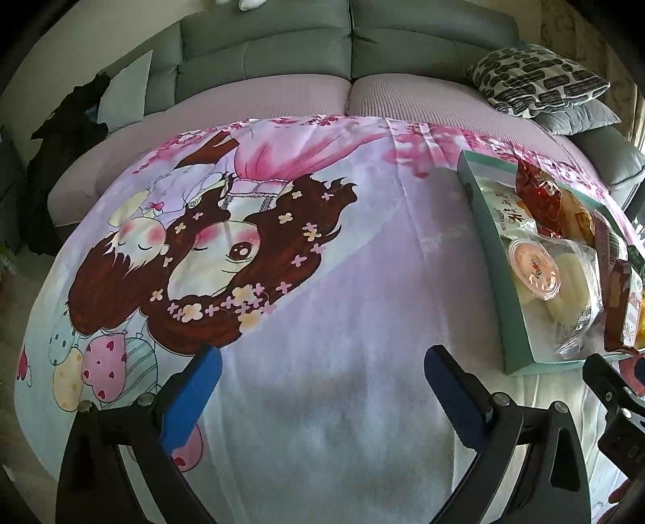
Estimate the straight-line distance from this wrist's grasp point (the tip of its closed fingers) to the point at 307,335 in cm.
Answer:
2.0

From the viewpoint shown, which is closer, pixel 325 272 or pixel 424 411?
pixel 424 411

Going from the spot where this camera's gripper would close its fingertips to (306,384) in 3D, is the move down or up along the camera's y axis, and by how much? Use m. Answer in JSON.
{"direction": "down", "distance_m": 0.026}

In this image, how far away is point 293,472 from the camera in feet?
0.338

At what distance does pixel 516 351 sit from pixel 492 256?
0.078 m

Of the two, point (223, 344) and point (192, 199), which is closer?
point (223, 344)

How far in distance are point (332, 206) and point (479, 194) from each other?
134mm

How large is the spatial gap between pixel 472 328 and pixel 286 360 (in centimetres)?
12.2

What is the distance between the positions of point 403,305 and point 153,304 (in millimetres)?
190

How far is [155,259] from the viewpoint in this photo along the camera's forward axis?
19.4 cm

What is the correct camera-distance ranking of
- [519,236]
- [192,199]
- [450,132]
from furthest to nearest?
1. [450,132]
2. [192,199]
3. [519,236]

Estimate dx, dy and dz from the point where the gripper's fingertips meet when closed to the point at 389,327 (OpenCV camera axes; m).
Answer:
(0.042, -0.004, 0.017)

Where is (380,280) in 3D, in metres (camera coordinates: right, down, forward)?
(0.040, 0.002, 0.167)

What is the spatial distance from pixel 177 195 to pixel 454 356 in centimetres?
30.2

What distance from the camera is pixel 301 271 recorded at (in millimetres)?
176

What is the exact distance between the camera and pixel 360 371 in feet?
0.439

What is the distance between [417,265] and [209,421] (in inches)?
6.89

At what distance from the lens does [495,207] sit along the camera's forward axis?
17.5cm

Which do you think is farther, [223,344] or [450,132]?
[450,132]

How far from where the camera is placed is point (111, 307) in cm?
16.3

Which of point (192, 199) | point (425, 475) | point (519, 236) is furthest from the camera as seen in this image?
point (192, 199)

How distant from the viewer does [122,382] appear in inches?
5.07

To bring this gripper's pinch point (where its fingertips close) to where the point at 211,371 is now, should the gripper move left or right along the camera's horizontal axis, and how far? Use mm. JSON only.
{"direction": "left", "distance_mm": 49}

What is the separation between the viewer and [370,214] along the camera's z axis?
0.203 meters

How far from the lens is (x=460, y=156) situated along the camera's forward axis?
217 mm

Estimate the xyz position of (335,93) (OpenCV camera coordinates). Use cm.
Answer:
(3.7, -49.8, 53.6)

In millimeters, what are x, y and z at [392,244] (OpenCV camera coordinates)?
(54, -25, 183)
